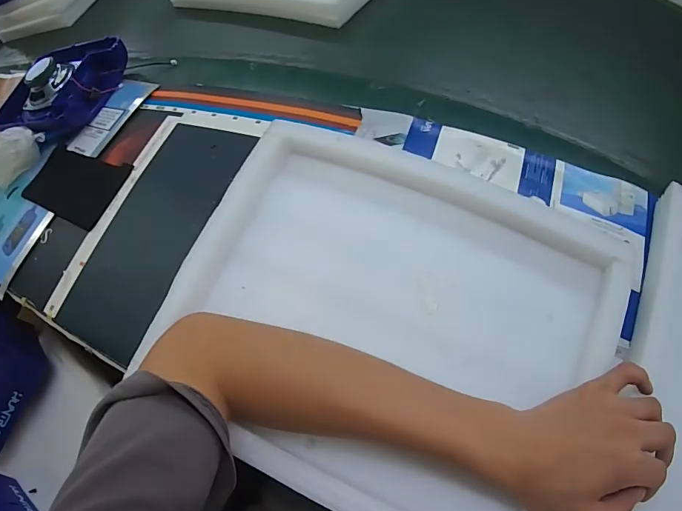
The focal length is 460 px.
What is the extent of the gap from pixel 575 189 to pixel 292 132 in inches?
11.01

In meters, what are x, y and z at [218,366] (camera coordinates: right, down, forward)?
(-0.080, 0.073, 0.285)

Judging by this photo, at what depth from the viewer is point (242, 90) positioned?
53.7cm

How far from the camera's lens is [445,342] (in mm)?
342

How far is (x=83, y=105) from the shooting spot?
1.863 feet

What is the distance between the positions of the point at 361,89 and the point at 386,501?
16.73 inches

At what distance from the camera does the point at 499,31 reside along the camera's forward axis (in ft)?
1.806

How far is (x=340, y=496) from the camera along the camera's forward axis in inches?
11.08

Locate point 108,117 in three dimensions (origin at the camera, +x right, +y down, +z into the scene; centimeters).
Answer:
(-31.7, -21.0, 56.6)

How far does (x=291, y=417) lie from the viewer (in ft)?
0.922

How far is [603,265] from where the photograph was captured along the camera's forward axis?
34.3 cm

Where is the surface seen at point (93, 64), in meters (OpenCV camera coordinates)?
(-0.360, -0.317, 0.587)

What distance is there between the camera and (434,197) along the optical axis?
1.283ft

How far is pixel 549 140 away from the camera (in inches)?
17.51

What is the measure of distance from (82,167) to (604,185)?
754mm
